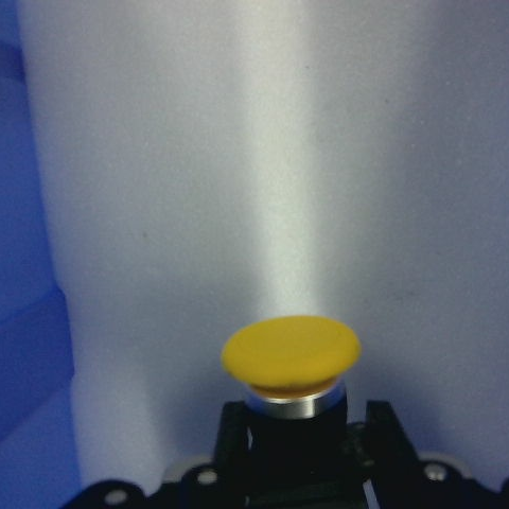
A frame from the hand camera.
From this vantage point, how far off is the yellow-capped button at x=291, y=355 (centimeters)? Close to 14.4 cm.
Measure the yellow-capped button at x=291, y=355 for me, longest side. (in centimeters) Roughly 4.1 cm at its longest.
